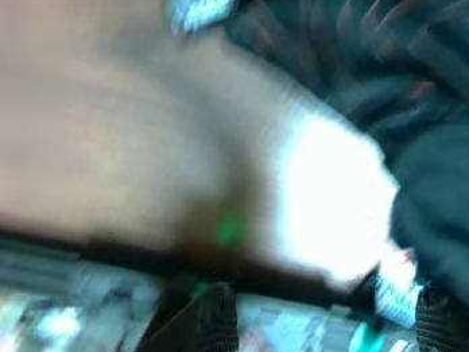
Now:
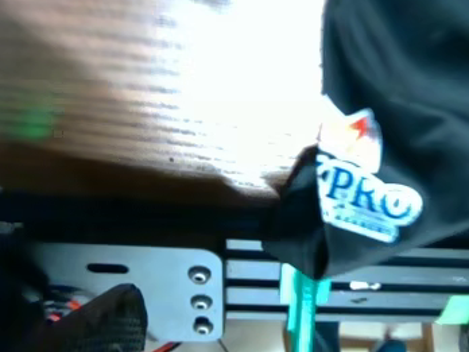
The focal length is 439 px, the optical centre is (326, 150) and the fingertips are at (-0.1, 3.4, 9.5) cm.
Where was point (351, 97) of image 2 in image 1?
[401, 242]
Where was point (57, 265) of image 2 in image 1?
[248, 306]
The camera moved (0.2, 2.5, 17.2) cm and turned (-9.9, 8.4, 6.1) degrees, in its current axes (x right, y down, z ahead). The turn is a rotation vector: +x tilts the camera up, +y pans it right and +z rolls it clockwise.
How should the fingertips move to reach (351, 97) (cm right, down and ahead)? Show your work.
In image 1: (401, 242)
Lens distortion: small
With the camera's turn undone = (401, 242) rotated by (9.9, -8.4, -6.1) degrees = (340, 159)
Shift in y = 159 - 97 = 62 px
Pixels from centre = 159 - 150 = 9 px
Depth = (focal length * move down - pixels from centre * move ahead) / shift = (439 * 2.5 - 9 * 17.2) / 62 = (1097.5 - 154.8) / 62 = 942.7 / 62 = 15.2 cm
Right of the camera = (x - centre x) * depth / focal length = (351 - 326) * 15.2 / 439 = 0.9 cm
Down from the camera = (y - centre y) * depth / focal length = (97 - 150) * 15.2 / 439 = -1.8 cm
Offset = (right, down, depth) - fingertips = (0.9, -1.8, 15.2) - (-0.1, 3.4, 9.5) = (1.0, -5.2, 5.7) cm
Between the fingers? no
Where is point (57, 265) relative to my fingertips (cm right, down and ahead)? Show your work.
In image 1: (248, 306)
Lens distortion: small
With the camera's turn undone = (248, 306) rotated by (9.9, -8.4, -6.1) degrees = (198, 239)
Shift in x = 198 - 57 = 141 px
Pixels from centre = 198 - 326 = -128 px
Depth = (focal length * move right - pixels from centre * move ahead) / shift = (439 * 0.2 - (-128) * 17.2) / 141 = (87.8 - (-2201.6)) / 141 = 2289.4 / 141 = 16.2 cm
Right of the camera ~ -10.1 cm
Down from the camera ~ 4.3 cm
Offset = (right, down, depth) - fingertips = (-10.1, 4.3, 16.2) - (-0.1, 3.4, 9.5) = (-10.0, 0.9, 6.7) cm
Between the fingers? no
